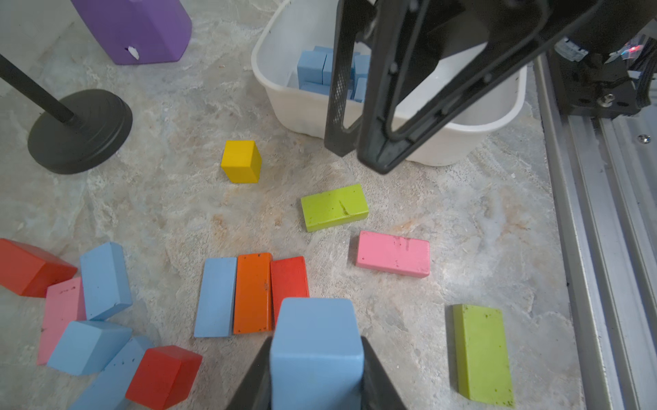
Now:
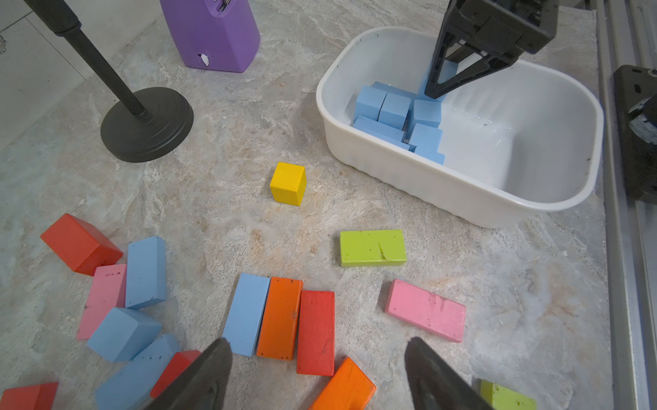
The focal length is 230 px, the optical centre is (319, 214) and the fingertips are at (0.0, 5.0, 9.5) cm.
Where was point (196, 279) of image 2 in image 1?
[162, 277]
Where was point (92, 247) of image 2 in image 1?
[38, 266]
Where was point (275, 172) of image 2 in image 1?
[225, 151]
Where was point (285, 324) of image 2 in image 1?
[259, 297]
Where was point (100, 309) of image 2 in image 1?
[58, 327]
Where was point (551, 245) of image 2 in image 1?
[500, 170]
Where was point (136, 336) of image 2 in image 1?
[102, 345]
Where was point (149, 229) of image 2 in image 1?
[101, 238]
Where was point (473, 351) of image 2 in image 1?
[442, 282]
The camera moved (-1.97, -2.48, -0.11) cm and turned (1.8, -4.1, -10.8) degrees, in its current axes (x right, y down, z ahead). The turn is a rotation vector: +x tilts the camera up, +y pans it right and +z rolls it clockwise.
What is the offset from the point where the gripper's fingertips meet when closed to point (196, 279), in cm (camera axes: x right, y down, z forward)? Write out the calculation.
In image 1: (162, 277)
Lens distortion: small
Corrected for the turn = (162, 277) rotated by (-1.8, 4.1, 10.8) degrees = (175, 254)
Disparity in y = 254 - 279 = -25 px
Pixels from centre = 254 - 214 = 40 px
Depth = (focal length * move down - pixels from centre * move ahead) / disparity = (230 * (-2.48) - 40 * (-0.11)) / (-25) = (-570.4 - (-4.4)) / (-25) = -566 / (-25) = 22.6 cm
Right of the camera ~ -12.0 cm
Down from the camera ~ 6.0 cm
Offset = (right, down, depth) - fingertips = (-12.0, 6.0, 22.6) - (0.0, 5.0, 9.5) = (-12.0, 1.0, 13.1) cm
Between the fingers? no
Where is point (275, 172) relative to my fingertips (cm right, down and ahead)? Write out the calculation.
In image 1: (225, 151)
Lens distortion: small
Corrected for the turn = (225, 151) rotated by (-1.8, 4.1, 10.8) degrees = (257, 146)
Disparity in y = 146 - 172 = -26 px
Pixels from centre = 146 - 214 = -68 px
Depth = (focal length * move down - pixels from centre * move ahead) / disparity = (230 * (-2.48) - (-68) * (-0.11)) / (-26) = (-570.4 - 7.48) / (-26) = -577.88 / (-26) = 22.2 cm
Right of the camera ~ -4.2 cm
Down from the camera ~ -3.8 cm
Offset = (right, down, depth) - fingertips = (-4.2, -3.8, 22.2) - (0.0, 5.0, 9.5) = (-4.2, -8.8, 12.7) cm
Between the fingers? no
